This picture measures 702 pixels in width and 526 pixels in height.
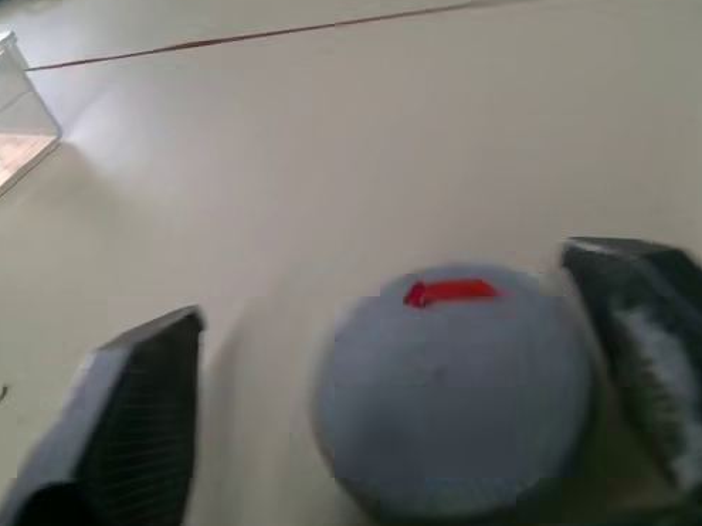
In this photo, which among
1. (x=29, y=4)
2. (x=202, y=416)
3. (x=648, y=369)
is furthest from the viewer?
(x=29, y=4)

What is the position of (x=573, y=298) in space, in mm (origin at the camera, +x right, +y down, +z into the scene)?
(36, 6, 91)

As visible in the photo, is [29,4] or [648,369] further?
[29,4]

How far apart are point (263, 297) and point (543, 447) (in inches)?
2.92

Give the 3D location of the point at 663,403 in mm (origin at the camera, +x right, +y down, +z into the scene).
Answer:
(39, 17, 70)

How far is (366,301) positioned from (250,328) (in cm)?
3.5

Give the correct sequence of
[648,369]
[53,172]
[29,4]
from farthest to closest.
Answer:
1. [29,4]
2. [53,172]
3. [648,369]

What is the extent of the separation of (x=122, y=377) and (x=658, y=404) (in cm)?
6.8

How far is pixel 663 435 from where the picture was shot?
2.75 inches

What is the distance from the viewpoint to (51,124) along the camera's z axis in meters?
0.259

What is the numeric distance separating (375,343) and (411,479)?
24mm

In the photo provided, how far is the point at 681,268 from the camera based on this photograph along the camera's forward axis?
0.074 m

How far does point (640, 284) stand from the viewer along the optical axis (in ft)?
0.243

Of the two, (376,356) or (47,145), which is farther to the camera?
(47,145)

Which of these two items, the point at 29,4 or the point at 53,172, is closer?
the point at 53,172

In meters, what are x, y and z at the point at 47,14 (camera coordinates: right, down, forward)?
(-0.247, -0.203, 0.444)

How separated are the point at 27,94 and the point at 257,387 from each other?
0.216m

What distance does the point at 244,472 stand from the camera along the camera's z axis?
97 millimetres

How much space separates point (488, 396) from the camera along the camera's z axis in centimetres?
8.4

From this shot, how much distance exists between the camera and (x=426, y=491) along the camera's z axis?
77 mm

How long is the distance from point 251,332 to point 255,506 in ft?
0.133

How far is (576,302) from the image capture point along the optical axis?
0.090 meters

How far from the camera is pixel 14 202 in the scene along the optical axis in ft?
0.752
